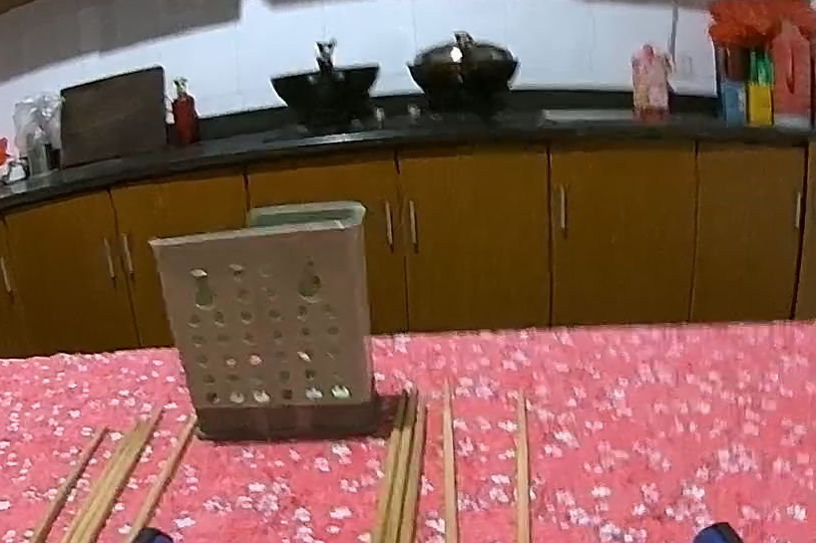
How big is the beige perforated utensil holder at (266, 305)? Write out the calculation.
Actual size ≈ 15.8 cm
Opposite edges: (256, 210), (273, 437)
Size in pixels = √((273 − 256)² + (437 − 210)²) = 228 px
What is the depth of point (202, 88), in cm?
181.9
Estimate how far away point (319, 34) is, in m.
1.787
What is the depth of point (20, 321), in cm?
150.4
